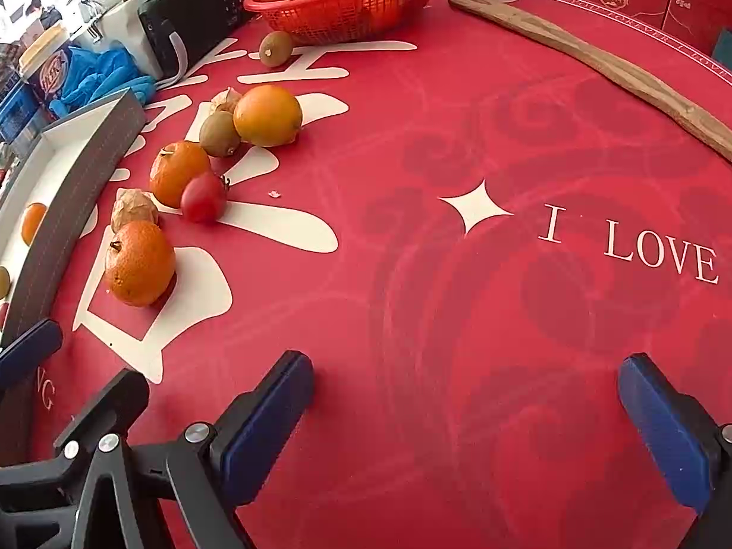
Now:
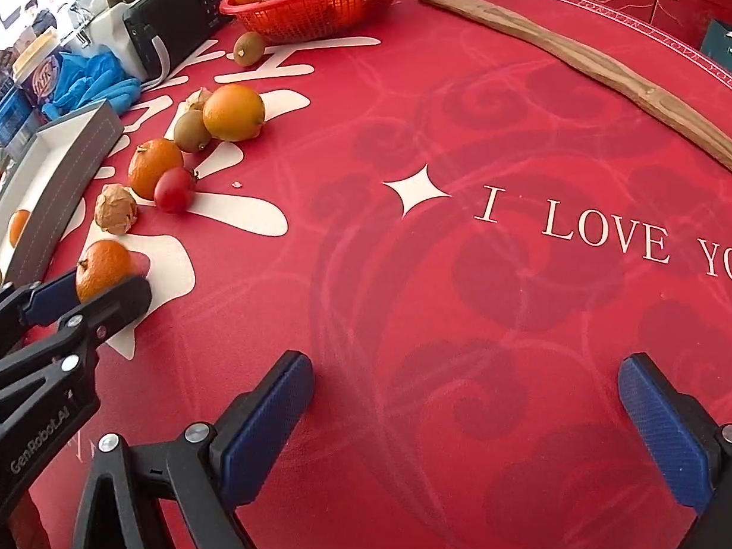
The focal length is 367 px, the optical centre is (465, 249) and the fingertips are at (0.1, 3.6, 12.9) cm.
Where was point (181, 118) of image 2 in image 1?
[208, 119]
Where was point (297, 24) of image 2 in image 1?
[329, 25]
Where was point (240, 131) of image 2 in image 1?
[277, 135]
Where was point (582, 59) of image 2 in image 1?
[623, 75]
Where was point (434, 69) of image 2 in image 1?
[478, 78]
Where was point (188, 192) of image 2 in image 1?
[219, 200]
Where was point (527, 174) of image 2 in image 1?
[584, 193]
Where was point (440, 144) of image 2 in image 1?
[494, 158]
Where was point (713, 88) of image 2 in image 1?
out of view
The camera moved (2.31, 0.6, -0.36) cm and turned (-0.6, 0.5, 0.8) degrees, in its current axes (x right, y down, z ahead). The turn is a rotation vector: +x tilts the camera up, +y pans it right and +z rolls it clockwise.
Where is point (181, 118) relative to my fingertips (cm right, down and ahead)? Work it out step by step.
Same point in image 1: (208, 119)
Lens distortion: too large to triangulate
Depth by eye ≈ 15.4 cm
Right of the camera ≈ -16.3 cm
Down from the camera ≈ -7.5 cm
Offset = (right, down, depth) - fingertips = (-16.3, -7.5, 15.4) - (0.1, 3.6, 12.9) = (-16.4, -11.1, 2.5) cm
Between the fingers? no
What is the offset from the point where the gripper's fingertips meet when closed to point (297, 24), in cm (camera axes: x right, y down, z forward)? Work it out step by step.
Same point in image 1: (329, 25)
Lens distortion: too large to triangulate
Depth by eye ≈ 20.5 cm
Right of the camera ≈ -11.9 cm
Down from the camera ≈ -16.0 cm
Offset = (right, down, depth) - fingertips = (-11.9, -16.0, 20.5) - (0.1, 3.6, 12.9) = (-12.0, -19.6, 7.6) cm
Between the fingers? no
